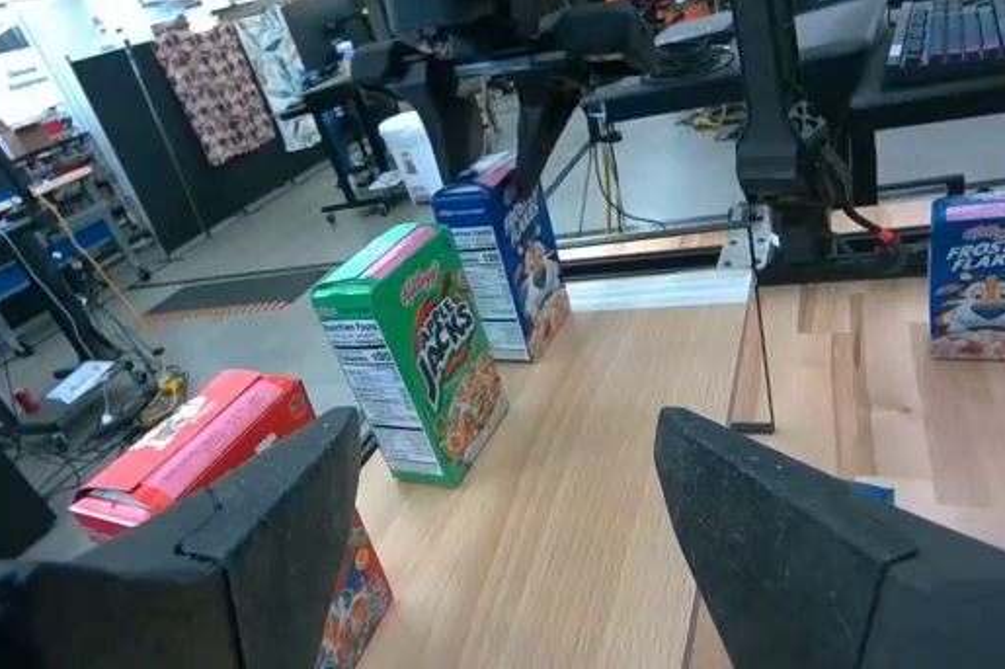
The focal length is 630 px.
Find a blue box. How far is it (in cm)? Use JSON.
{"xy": [1000, 231], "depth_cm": 44.0}
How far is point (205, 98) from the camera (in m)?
5.209
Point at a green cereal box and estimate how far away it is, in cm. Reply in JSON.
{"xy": [393, 301], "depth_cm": 29.5}
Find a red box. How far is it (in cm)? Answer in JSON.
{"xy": [248, 408], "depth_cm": 21.5}
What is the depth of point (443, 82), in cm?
39.6
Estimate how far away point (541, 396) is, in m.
0.378
